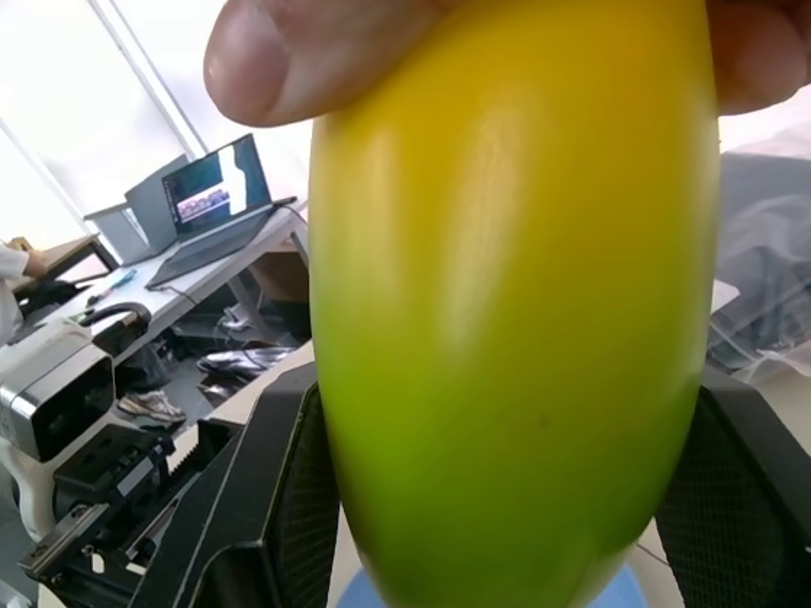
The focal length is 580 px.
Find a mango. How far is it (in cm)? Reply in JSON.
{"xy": [515, 195], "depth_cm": 5.5}
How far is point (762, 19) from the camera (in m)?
0.072
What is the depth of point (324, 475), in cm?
7.6
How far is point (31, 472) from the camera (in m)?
0.244
